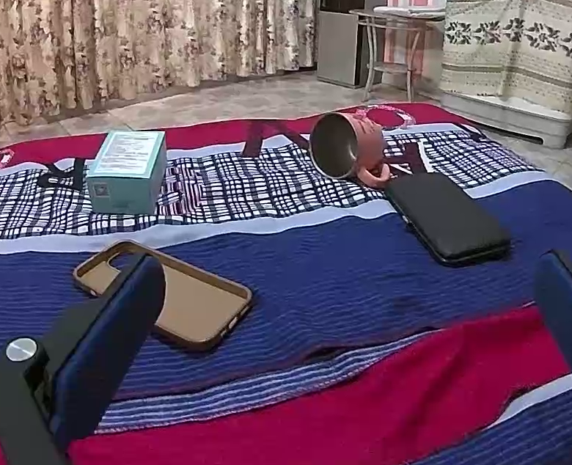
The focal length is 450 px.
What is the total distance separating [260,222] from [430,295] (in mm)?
186

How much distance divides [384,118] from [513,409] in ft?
1.634

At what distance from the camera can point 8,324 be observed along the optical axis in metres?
0.308

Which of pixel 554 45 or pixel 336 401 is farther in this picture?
pixel 554 45

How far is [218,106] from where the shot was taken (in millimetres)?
2462

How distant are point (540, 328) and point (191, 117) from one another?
2.237m

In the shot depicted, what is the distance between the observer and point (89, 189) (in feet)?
1.449

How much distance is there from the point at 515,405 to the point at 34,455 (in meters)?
0.278

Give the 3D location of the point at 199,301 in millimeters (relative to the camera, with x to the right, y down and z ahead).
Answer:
(-69, 56, 356)

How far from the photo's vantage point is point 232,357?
307 millimetres

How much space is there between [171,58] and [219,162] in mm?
2282

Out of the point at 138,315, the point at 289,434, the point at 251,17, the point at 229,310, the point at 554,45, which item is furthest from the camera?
the point at 251,17

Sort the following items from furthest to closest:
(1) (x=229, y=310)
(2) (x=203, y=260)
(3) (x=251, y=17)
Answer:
(3) (x=251, y=17) > (2) (x=203, y=260) > (1) (x=229, y=310)

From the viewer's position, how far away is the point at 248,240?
42.9 cm

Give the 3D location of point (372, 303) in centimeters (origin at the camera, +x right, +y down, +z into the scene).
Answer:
(6.5, 5.6, 34.4)

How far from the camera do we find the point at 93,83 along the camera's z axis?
227.8 cm

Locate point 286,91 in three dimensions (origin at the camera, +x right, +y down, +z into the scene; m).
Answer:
(-0.005, -0.881, 2.755)

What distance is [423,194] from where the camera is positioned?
1.535 feet

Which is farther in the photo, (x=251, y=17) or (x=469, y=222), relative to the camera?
(x=251, y=17)

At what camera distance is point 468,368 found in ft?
0.929

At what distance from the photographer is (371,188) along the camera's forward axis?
0.507 m

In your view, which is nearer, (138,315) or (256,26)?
(138,315)

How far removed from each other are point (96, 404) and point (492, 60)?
7.546 ft
